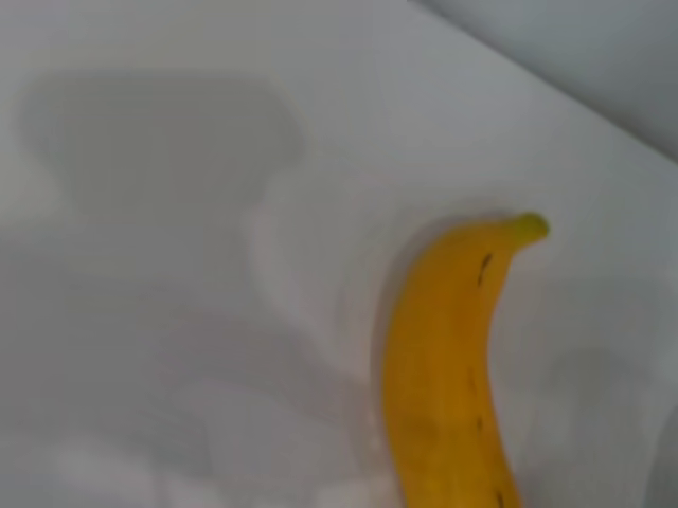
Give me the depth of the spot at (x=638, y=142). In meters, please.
0.342 meters.

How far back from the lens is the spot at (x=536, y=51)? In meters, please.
0.323 meters.

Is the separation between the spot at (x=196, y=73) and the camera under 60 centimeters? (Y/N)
Y.

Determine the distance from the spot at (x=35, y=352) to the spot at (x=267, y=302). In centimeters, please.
8.0 centimeters.

